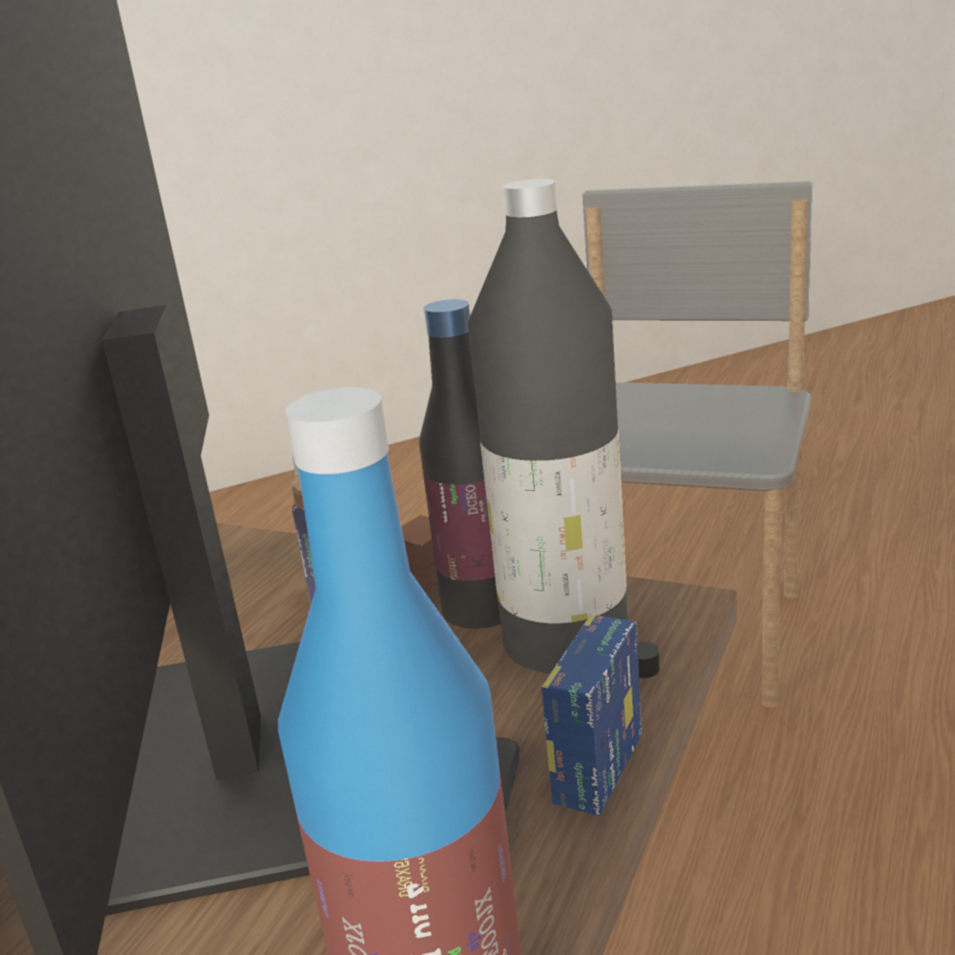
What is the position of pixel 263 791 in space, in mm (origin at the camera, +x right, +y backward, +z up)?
(-124, -606, -181)

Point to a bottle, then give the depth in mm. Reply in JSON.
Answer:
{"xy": [387, 719], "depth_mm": 341}

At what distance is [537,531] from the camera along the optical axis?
65.5cm

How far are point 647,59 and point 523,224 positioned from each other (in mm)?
2801

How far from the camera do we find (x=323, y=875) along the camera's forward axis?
37.3 centimetres

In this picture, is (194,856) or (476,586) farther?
(476,586)

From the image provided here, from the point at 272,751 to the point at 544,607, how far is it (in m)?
0.191

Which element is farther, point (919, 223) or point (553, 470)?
point (919, 223)

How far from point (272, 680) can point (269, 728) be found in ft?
0.172

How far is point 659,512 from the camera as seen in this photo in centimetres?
261.8

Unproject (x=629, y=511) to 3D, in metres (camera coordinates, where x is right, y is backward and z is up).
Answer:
(0.382, -2.640, -0.085)

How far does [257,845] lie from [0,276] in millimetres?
335

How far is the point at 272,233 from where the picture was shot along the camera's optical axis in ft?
9.347

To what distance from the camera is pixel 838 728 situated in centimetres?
181.5

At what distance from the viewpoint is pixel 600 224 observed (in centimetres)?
201.8

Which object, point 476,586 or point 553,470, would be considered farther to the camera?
point 476,586

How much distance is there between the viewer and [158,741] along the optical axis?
0.659 m

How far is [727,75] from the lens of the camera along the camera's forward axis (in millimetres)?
3265
